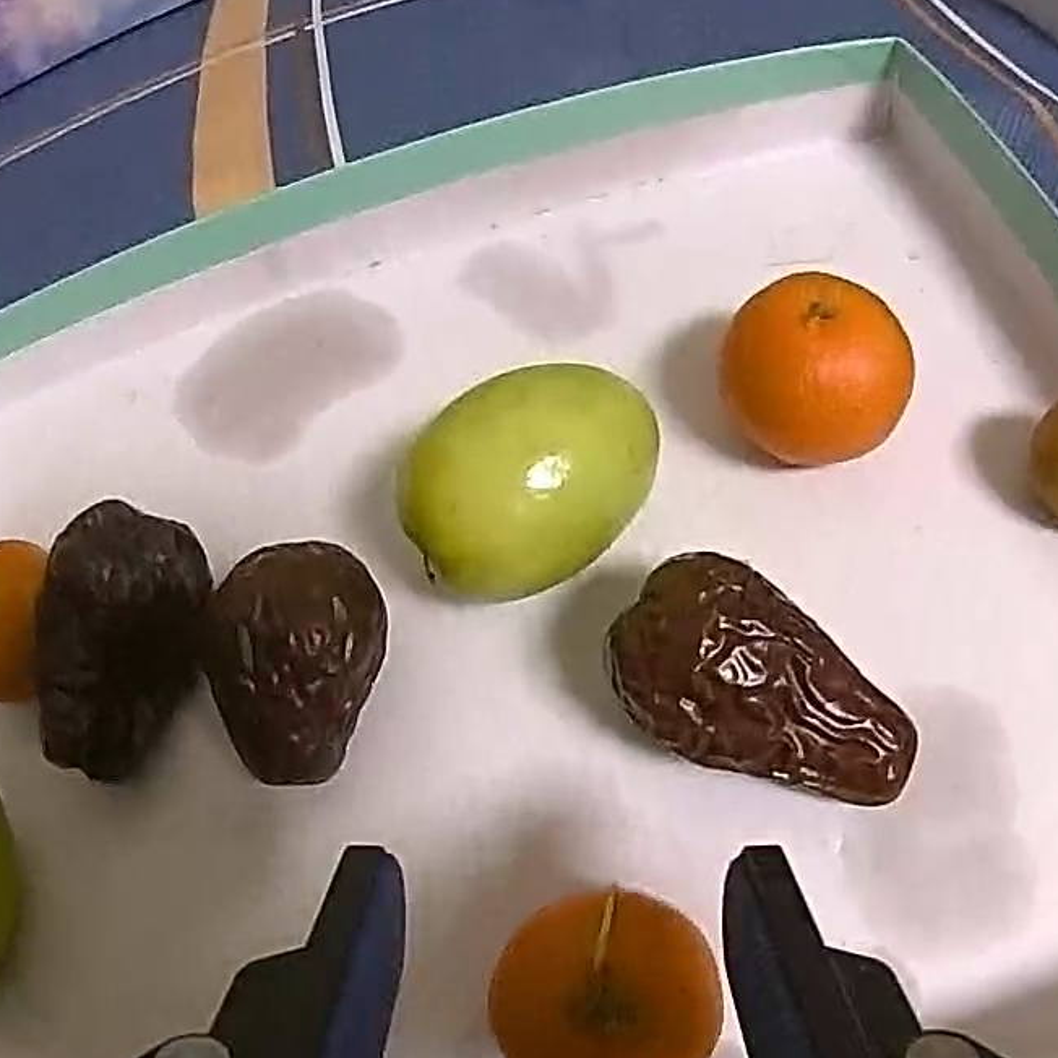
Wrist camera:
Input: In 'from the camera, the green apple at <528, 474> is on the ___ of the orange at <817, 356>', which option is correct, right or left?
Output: left
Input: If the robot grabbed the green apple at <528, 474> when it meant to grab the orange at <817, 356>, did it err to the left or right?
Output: left
